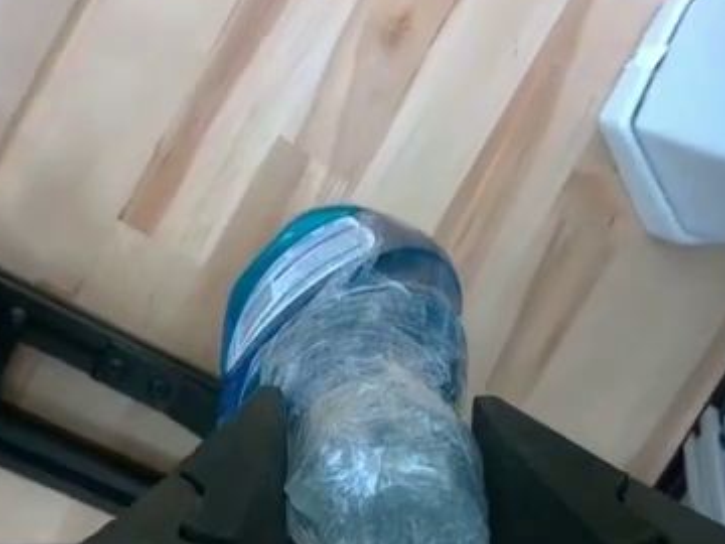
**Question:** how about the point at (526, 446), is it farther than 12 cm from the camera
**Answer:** no

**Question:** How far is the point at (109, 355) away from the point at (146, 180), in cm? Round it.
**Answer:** 8 cm

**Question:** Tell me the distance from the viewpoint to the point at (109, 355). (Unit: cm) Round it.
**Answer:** 27 cm

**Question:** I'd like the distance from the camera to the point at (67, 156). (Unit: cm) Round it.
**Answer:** 28 cm

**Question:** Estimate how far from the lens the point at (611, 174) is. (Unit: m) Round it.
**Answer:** 0.34 m

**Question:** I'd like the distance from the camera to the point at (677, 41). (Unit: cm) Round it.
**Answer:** 30 cm

